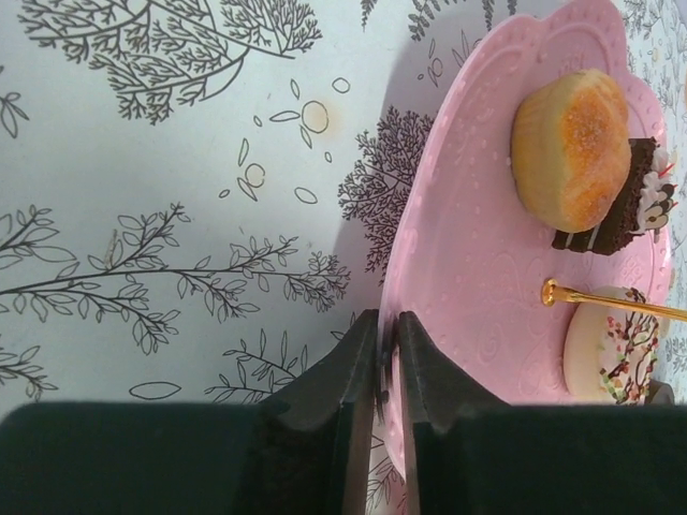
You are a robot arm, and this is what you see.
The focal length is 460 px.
Q: How far ahead of the fingertips is the chocolate cake at pixel 626,205, measured along the gripper's pointing direction, in cm? Tell me briefly.
A: The chocolate cake at pixel 626,205 is 8.0 cm ahead.
Q: left or right of the gripper, the chocolate cake at pixel 626,205? Tell me briefly.
A: Pretty sure it's right.
Q: Can you confirm the jaws are lined up with the orange-yellow cake at pixel 573,145 to within 4 cm? (yes/no)
A: no
Q: Tell me how far the end effector's fingertips are from the white sprinkled cake at pixel 616,343. Measure in cm. Tell me briefly.
A: Something like 13.9 cm.
Q: What depth would a depth sensor at the camera report for the orange-yellow cake at pixel 573,145, in cm? Tell me briefly.
A: I'd say 17.3 cm.
